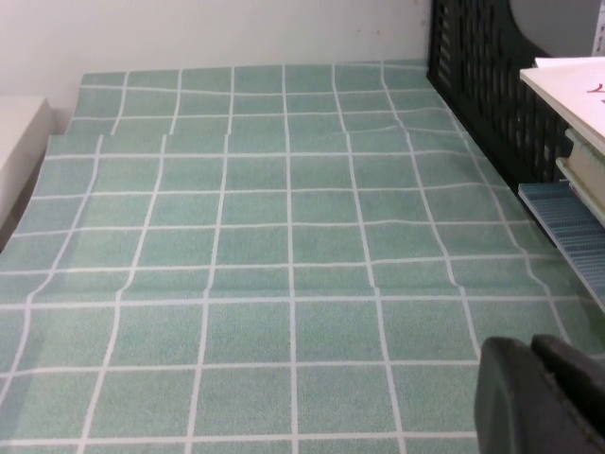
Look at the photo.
- At which pixel can you see the book holder, and how far away, in centimeters?
- (482, 77), 44 centimetres
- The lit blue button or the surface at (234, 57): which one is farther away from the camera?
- I can't see the lit blue button here.
